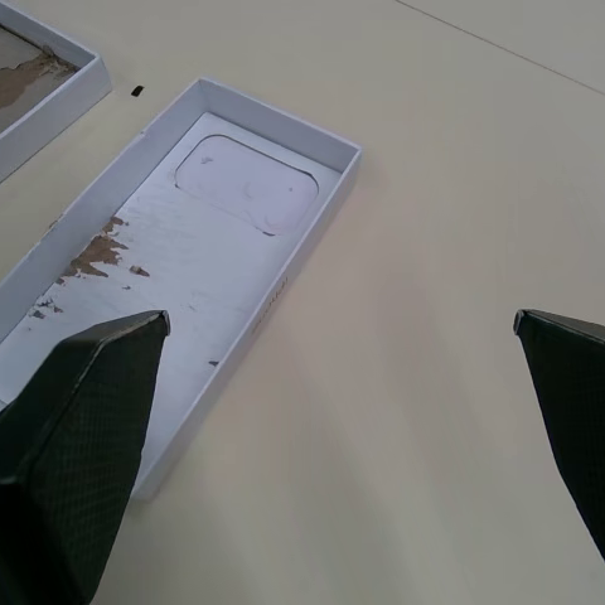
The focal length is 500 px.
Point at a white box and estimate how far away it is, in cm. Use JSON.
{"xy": [216, 204], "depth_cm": 26.6}
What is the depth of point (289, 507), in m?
0.198
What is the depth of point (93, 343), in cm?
7.2
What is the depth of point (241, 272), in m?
0.247
